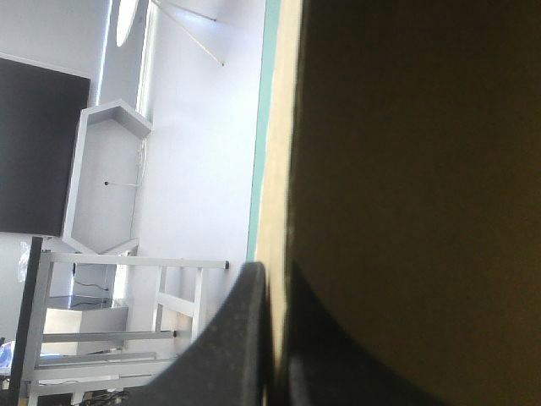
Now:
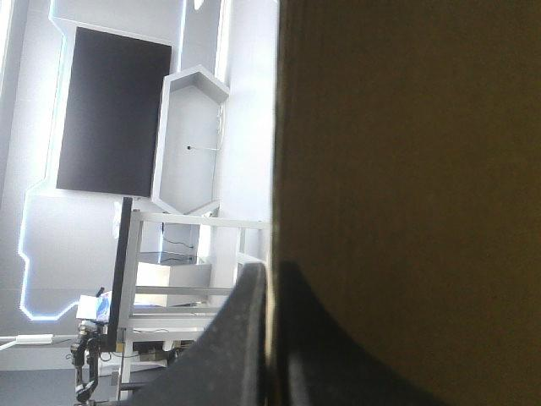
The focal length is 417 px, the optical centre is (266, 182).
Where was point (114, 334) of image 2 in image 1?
[17, 389]
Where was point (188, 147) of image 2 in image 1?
[106, 183]
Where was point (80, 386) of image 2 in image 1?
out of view
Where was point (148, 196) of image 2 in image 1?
[58, 235]
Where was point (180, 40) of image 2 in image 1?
[99, 73]
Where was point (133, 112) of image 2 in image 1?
[44, 145]
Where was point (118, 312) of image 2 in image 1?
[22, 363]
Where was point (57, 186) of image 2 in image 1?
out of view
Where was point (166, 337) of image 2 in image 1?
[76, 389]
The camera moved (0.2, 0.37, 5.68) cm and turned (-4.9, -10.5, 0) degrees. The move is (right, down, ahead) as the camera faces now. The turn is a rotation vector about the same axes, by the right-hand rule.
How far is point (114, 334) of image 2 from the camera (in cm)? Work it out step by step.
Same point in image 1: (17, 389)
Lens distortion: small
With the camera's turn undone = (17, 389) rotated by (4.9, 10.5, 0) degrees = (118, 331)
Parallax in x = 118 - 114 = 4 px, too small to triangulate
Depth ≈ 226.4 cm
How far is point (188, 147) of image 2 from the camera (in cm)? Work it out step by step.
Same point in image 1: (106, 183)
Lens distortion: small
With the camera's turn undone = (106, 183) rotated by (4.9, 10.5, 0) degrees = (188, 148)
Parallax in y = 148 - 147 = 1 px, too small to triangulate
Depth ≈ 553.7 cm
